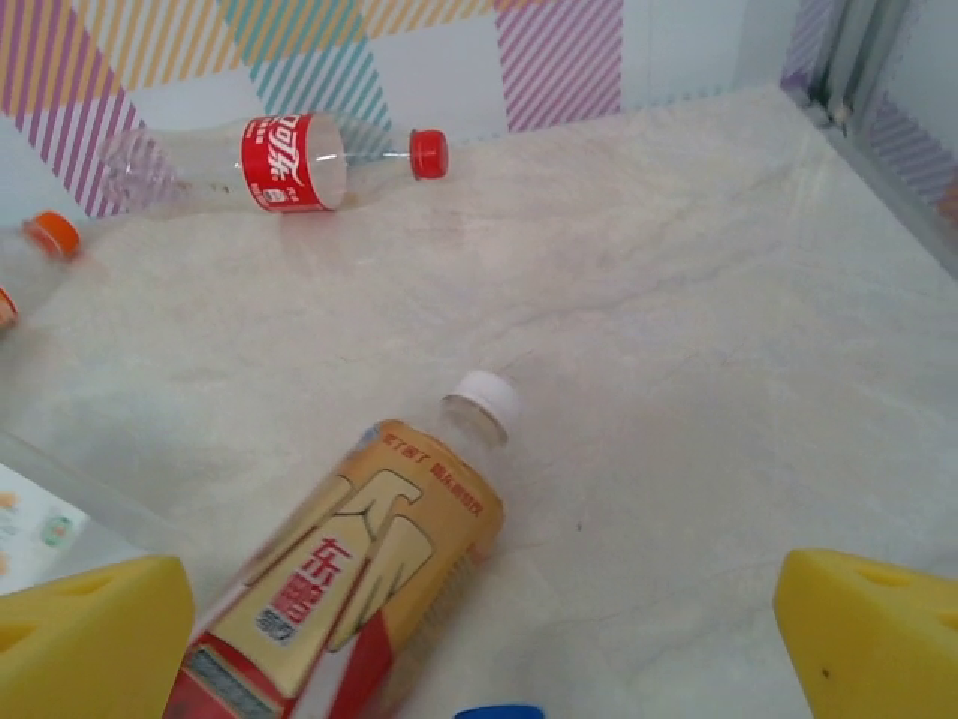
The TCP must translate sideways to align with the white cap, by 0.4 cm right.
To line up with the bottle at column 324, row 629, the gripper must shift left.
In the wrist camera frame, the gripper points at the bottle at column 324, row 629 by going down.
